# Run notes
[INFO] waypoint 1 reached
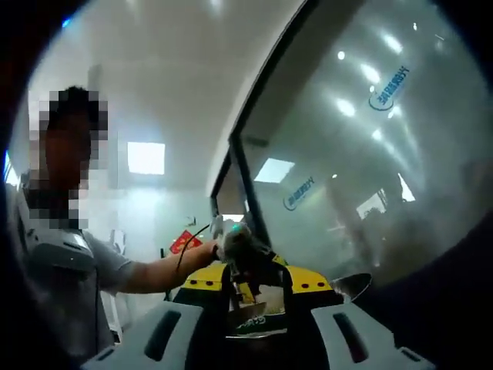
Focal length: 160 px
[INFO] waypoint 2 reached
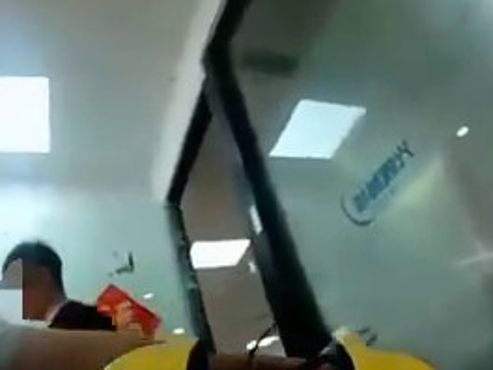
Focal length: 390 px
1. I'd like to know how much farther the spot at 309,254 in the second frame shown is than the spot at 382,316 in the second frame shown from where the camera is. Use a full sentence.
The additional distance from the camera to the spot at 309,254 in the second frame shown, beyond the spot at 382,316 in the second frame shown, is 251mm.
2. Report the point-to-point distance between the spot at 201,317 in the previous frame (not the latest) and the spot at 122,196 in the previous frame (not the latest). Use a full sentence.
The segment joining the spot at 201,317 in the previous frame (not the latest) and the spot at 122,196 in the previous frame (not the latest) has a length of 2418mm.
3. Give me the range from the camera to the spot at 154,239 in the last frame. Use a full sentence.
The distance between the lens and the spot at 154,239 in the last frame is 2098mm.
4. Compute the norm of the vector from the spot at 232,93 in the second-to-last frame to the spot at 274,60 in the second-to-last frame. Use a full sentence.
The Euclidean distance from the spot at 232,93 in the second-to-last frame to the spot at 274,60 in the second-to-last frame measures 453mm.
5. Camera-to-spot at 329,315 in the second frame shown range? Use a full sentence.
Looking through the camera, the spot at 329,315 in the second frame shown is about 944mm away.
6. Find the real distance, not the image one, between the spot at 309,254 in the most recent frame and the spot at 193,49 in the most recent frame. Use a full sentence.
The distance separating the spot at 309,254 in the most recent frame and the spot at 193,49 in the most recent frame is roughly 996mm.
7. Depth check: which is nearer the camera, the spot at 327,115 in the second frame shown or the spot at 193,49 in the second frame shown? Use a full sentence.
For the spot at 327,115 in the second frame shown versus the spot at 193,49 in the second frame shown, closer to the camera is the spot at 327,115 in the second frame shown.
